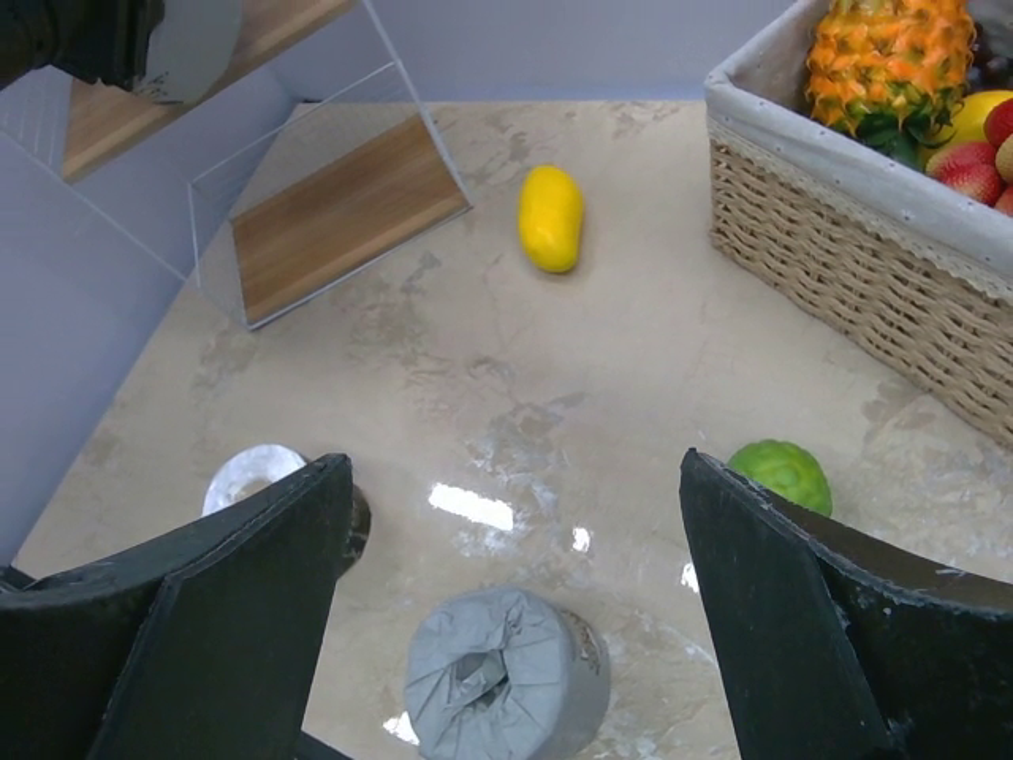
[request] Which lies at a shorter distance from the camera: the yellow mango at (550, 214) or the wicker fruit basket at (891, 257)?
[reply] The wicker fruit basket.
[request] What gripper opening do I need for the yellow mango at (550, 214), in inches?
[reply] 2.4 inches.
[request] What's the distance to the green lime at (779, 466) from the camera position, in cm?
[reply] 40.7 centimetres.
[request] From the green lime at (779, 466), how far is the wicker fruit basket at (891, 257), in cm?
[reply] 15.3 centimetres.
